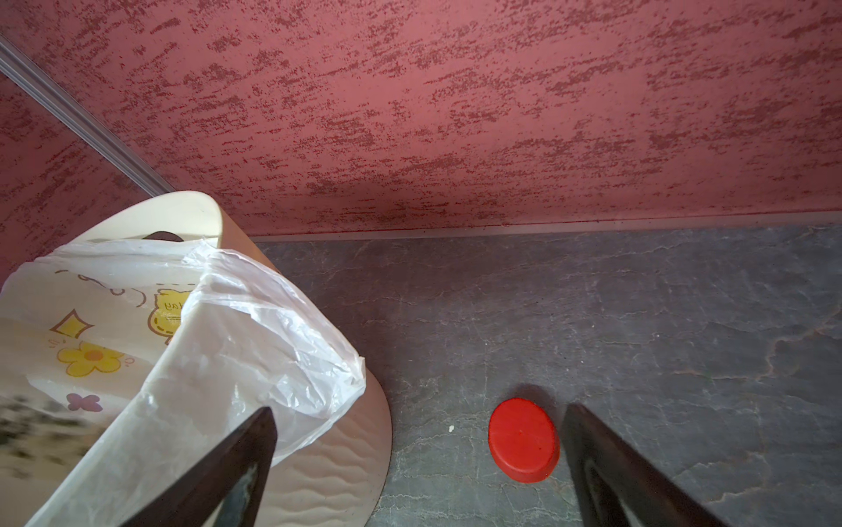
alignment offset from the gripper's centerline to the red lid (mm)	105 to the right and 190 down
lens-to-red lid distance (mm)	297
